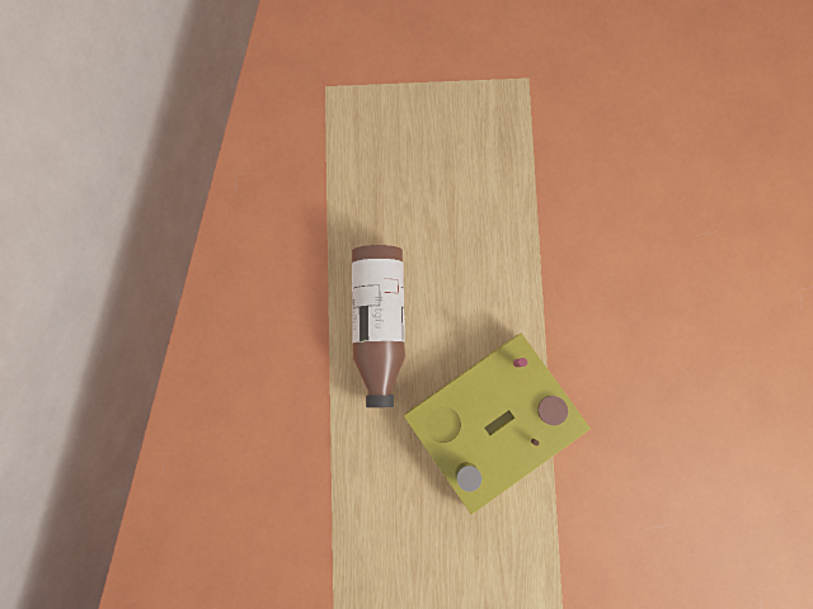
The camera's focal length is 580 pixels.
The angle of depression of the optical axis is 83°.
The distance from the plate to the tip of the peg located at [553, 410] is 6 millimetres.
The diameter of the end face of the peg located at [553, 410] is 31 millimetres.
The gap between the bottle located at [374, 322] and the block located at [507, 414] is 14 millimetres.
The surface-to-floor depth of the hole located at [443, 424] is 5 millimetres.
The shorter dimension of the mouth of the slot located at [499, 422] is 11 millimetres.
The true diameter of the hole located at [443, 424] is 38 millimetres.
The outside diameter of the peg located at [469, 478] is 25 millimetres.
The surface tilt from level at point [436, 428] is 1°.
